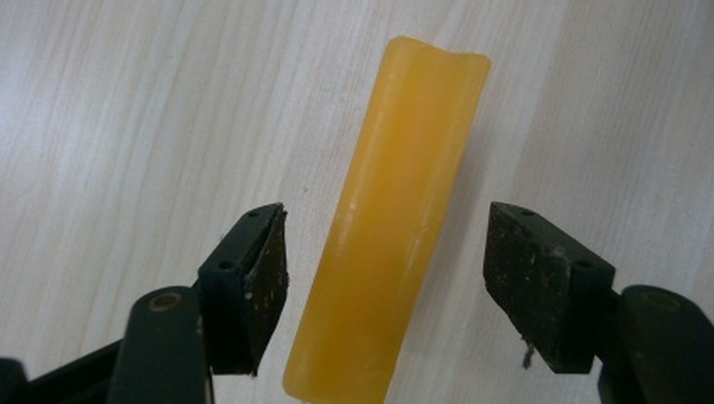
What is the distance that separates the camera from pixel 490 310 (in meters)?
0.161

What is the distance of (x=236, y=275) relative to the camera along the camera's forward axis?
67mm

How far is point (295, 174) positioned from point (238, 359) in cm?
11.3

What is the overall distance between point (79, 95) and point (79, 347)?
130mm

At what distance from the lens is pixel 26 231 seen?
0.624 ft

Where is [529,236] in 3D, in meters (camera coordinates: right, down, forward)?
(0.038, 0.008, 0.081)

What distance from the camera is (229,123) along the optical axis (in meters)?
0.179

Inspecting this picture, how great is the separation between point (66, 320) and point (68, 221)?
51 millimetres

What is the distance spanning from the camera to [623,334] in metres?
0.060

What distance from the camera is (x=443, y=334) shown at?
0.163 meters

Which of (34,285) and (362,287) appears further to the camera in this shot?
(34,285)

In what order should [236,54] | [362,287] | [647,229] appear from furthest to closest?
1. [236,54]
2. [647,229]
3. [362,287]

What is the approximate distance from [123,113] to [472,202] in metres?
0.179

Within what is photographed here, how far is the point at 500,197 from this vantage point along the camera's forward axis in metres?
0.163

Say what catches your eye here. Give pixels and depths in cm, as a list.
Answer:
- block (396, 209): 10.9 cm

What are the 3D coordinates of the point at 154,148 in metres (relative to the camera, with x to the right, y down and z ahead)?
(-0.102, -0.027, 0.183)

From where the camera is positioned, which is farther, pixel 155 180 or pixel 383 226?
pixel 155 180

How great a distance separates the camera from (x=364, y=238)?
0.359 feet
